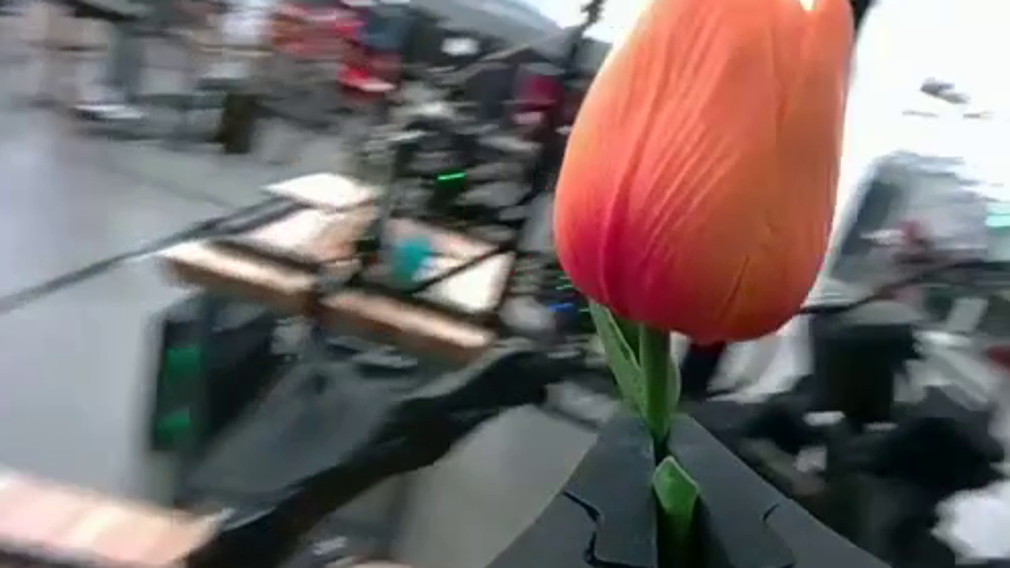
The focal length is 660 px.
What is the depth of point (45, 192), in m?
3.705
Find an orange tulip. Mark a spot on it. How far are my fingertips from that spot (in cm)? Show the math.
Where the fingertips would meet: pixel (662, 448), depth ≈ 11.0 cm
Orange tulip: pixel (703, 155), depth ≈ 8.3 cm
Ahead = object depth − fingertip depth = 8.3 − 11.0 = -2.7 cm
Right of the fingertips ≈ 0.3 cm
Down from the fingertips ≈ -4.1 cm
Total distance = √(ahead² + right² + down²) = √((-2.7)² + 0.3² + (-4.1)²) = 4.9 cm
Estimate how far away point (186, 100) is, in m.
5.011
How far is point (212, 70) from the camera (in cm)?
497.5
